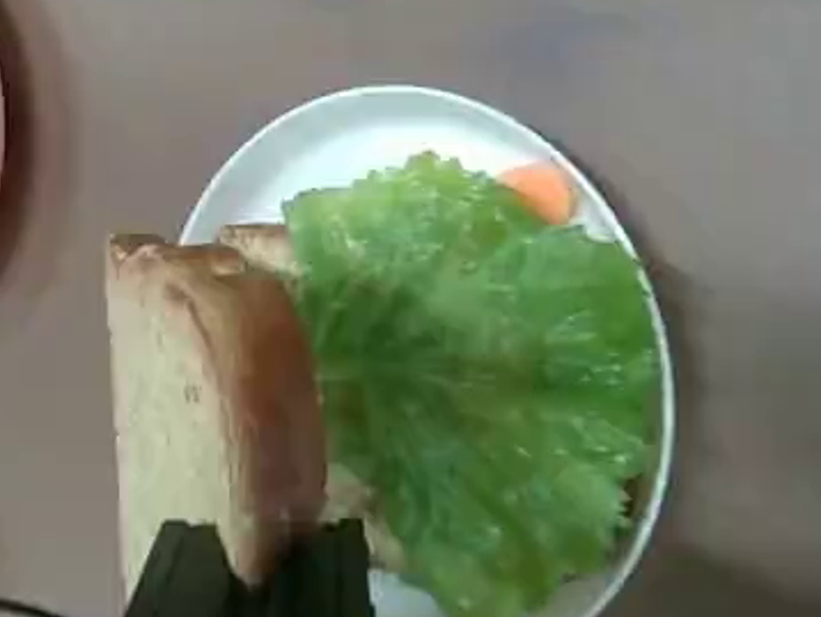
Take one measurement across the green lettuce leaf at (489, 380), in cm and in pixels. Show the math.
Real span ~ 12.2 cm
Edges: (437, 159), (542, 605)
Span in the image = sqrt((542 - 437)**2 + (605 - 159)**2) = 458 px
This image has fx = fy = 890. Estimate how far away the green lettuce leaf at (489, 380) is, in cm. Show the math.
Depth = focal length * real span / span in the image = 890 * 12.2 / 458 = 23.7 cm
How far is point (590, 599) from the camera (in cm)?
23.9
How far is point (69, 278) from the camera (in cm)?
39.6
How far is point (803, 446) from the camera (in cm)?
22.4
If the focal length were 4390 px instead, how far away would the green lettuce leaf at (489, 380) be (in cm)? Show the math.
Depth = focal length * real span / span in the image = 4390 * 12.2 / 458 = 116.9 cm
